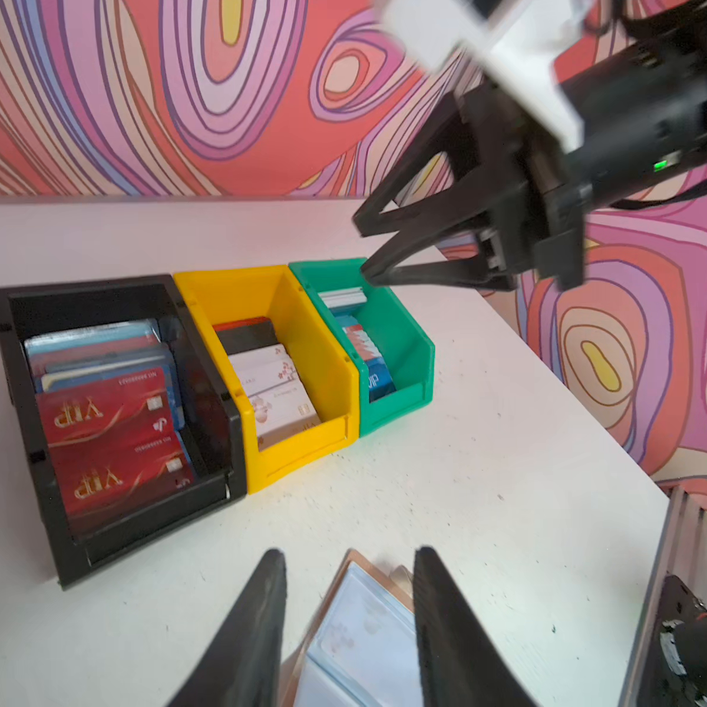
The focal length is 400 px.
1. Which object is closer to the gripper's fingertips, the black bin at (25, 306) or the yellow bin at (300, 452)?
the yellow bin
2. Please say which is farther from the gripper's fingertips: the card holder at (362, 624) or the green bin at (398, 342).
the green bin
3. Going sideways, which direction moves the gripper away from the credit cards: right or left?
right
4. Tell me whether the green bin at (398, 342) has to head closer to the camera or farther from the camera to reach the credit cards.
closer
